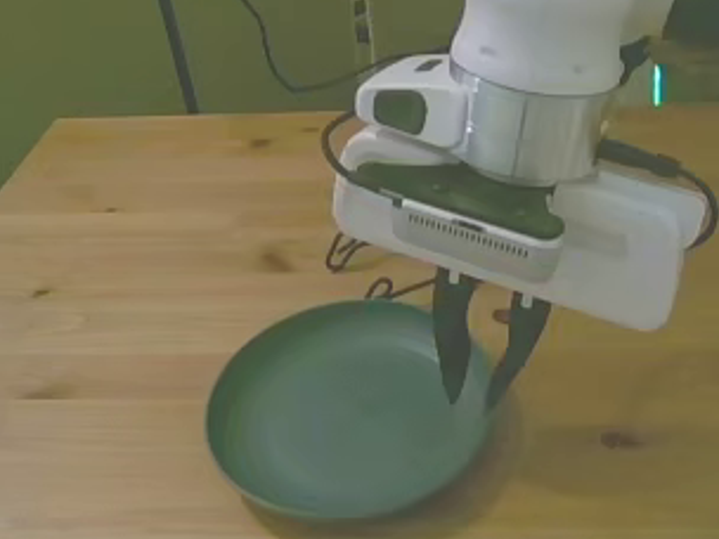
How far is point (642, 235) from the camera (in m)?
0.462
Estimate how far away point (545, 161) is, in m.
0.448
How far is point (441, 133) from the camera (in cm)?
46.2
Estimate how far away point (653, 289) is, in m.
0.470
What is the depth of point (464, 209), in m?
0.496
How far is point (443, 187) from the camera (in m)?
0.499
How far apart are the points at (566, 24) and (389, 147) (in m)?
0.127
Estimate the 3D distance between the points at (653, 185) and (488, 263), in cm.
10.0
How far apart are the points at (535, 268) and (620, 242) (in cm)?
4.9
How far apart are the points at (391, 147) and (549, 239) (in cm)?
9.8
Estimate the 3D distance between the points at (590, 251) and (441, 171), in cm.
9.0
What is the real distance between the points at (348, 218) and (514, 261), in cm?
10.0
